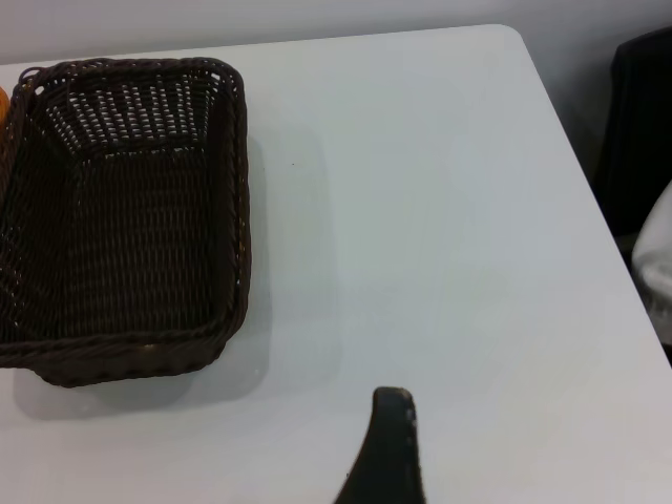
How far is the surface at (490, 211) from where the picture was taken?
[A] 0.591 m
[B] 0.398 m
A
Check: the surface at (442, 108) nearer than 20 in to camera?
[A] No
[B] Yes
A
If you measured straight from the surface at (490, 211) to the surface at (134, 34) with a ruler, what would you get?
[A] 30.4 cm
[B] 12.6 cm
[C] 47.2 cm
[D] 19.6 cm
C
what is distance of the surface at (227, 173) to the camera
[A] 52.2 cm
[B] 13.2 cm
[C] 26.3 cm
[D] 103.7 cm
A
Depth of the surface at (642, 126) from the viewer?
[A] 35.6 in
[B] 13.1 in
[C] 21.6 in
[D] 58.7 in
A
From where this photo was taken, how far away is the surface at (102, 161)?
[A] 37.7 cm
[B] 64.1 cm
B
